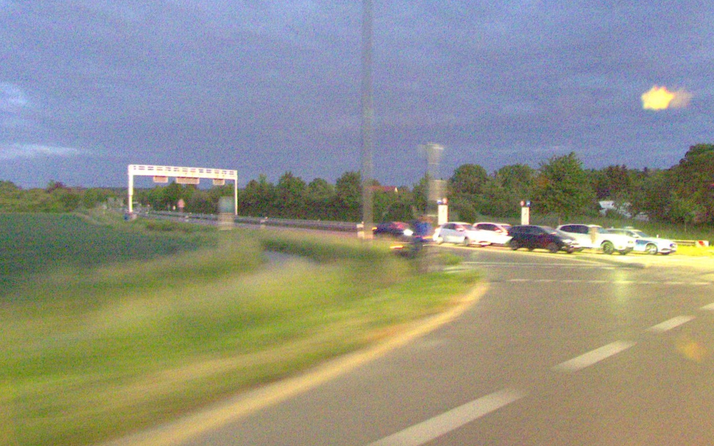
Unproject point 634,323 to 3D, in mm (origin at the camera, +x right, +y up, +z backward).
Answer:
(4235, -1473, -8009)

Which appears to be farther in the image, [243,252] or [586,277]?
[243,252]

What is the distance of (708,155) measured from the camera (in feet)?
182

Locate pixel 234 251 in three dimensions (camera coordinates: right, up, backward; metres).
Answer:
(-4.60, -1.05, -19.39)

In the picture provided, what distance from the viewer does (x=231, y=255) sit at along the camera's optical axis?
745 inches

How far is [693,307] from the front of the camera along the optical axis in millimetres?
9700

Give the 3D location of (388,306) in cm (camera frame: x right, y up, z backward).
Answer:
(47, -119, -766)

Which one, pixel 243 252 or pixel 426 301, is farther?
pixel 243 252

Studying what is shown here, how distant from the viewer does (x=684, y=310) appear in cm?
925

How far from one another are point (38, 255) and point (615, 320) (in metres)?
22.9

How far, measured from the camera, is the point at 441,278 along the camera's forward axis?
473 inches

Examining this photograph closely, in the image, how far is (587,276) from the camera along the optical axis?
49.2 feet

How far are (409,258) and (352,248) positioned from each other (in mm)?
5362

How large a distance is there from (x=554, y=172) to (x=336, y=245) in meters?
46.3

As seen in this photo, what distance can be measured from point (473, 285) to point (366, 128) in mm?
10991

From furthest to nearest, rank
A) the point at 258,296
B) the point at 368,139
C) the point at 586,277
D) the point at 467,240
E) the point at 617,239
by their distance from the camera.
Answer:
the point at 467,240 → the point at 617,239 → the point at 368,139 → the point at 586,277 → the point at 258,296

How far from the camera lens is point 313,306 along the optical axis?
27.9 feet

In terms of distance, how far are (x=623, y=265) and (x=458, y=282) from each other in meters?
10.2

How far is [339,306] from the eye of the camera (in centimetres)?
858

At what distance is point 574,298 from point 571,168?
5368 cm

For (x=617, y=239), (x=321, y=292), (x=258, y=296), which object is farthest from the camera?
(x=617, y=239)

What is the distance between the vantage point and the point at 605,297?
10882mm

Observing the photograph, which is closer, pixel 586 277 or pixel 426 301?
pixel 426 301
